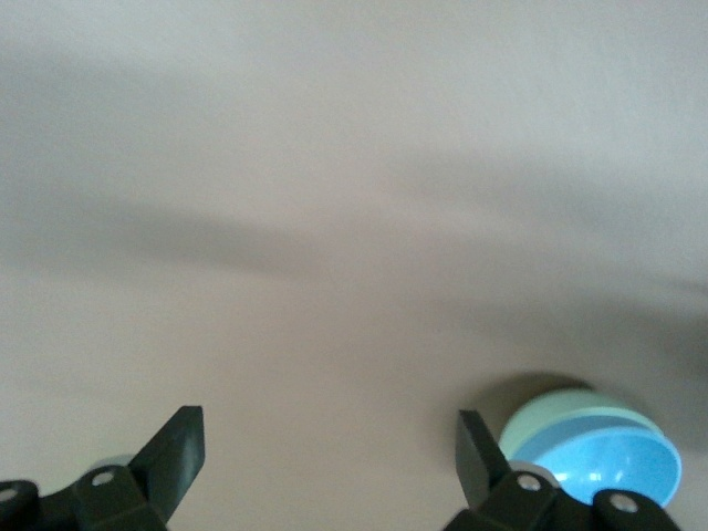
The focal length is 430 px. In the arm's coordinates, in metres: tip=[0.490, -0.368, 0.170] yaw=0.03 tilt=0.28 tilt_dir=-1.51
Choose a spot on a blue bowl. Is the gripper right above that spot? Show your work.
Blue bowl: at (603, 465)
Where the gripper would land: (341, 269)
Error right in the image ≈ 0.221 m
Error up in the image ≈ -0.176 m
Image right, in the arm's axes = (cos(yaw), sin(yaw)) = (cos(0.03), sin(0.03)) = (1.000, 0.030)
Image up, in the arm's axes = (-sin(yaw), cos(yaw)) = (-0.030, 1.000)
Move = error right × image right + error up × image up = 0.221 × (1.000, 0.030) + (-0.176) × (-0.030, 1.000) = (0.226, -0.169) m
New position = tip + move = (0.490, -0.368) + (0.226, -0.169) = (0.716, -0.537) m
Distance to move = √(0.226² + (-0.169)²) = 0.282 m
Lined up (within 0.02 m)? 0.282 ≥ 0.02, so no
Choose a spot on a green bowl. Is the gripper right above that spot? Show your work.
Green bowl: at (553, 412)
Where the gripper would land: (341, 269)
Error right in the image ≈ 0.160 m
Error up in the image ≈ -0.104 m
Image right, in the arm's axes = (cos(yaw), sin(yaw)) = (cos(0.03), sin(0.03)) = (1.000, 0.030)
Image up, in the arm's axes = (-sin(yaw), cos(yaw)) = (-0.030, 1.000)
Move = error right × image right + error up × image up = 0.160 × (1.000, 0.030) + (-0.104) × (-0.030, 1.000) = (0.163, -0.099) m
New position = tip + move = (0.490, -0.368) + (0.163, -0.099) = (0.653, -0.467) m
Distance to move = √(0.163² + (-0.099)²) = 0.191 m
Lined up (within 0.02 m)? 0.191 ≥ 0.02, so no
